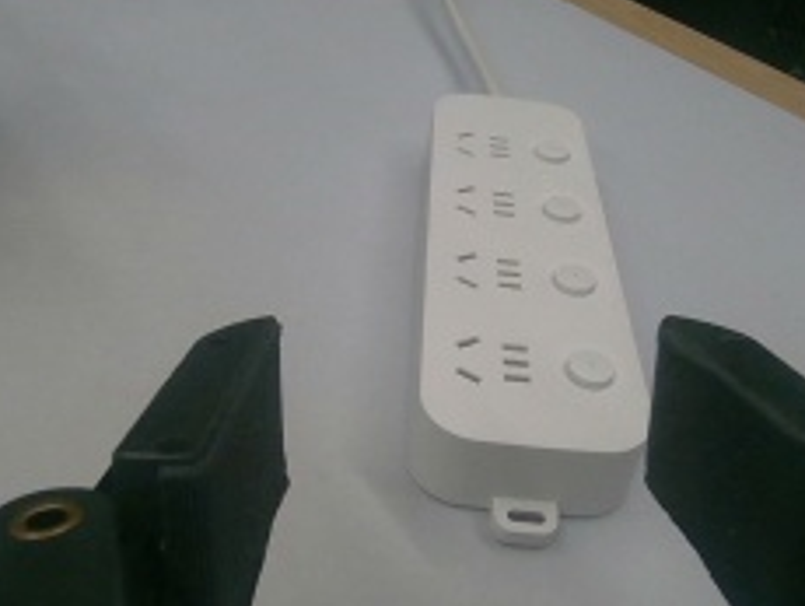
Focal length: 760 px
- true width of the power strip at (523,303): 0.07 m.
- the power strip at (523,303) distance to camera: 0.24 m.
